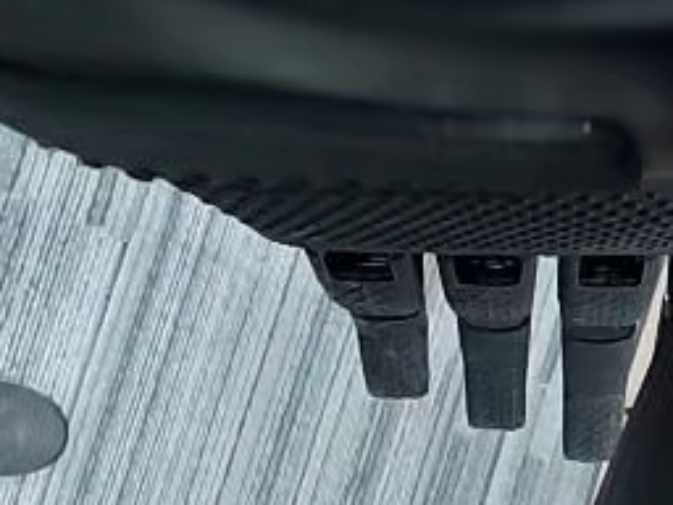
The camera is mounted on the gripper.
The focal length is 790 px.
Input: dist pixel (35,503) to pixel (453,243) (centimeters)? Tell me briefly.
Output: Somewhere around 62.7cm.
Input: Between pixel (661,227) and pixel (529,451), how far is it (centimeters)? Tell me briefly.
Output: Close to 78.9cm.
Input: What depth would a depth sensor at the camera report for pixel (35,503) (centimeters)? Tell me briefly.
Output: Its depth is about 65.8cm.
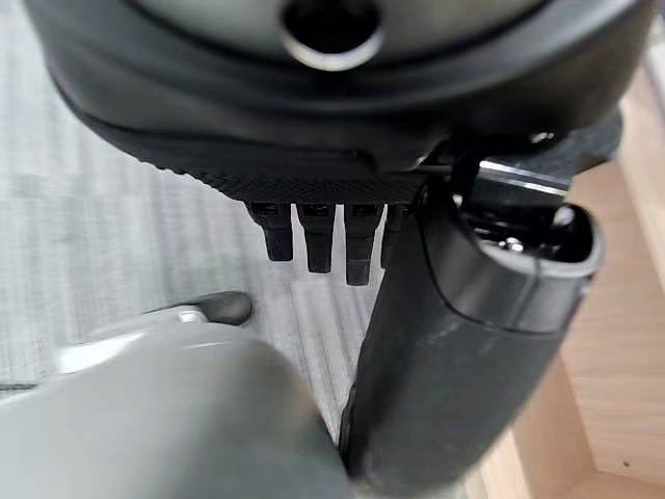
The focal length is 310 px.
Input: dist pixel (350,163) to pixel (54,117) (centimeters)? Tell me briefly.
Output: Somewhere around 77.4cm.
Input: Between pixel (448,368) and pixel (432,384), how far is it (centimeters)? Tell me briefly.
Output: Close to 0.5cm.
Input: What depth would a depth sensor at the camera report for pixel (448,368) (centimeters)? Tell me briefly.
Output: Its depth is about 6.0cm.
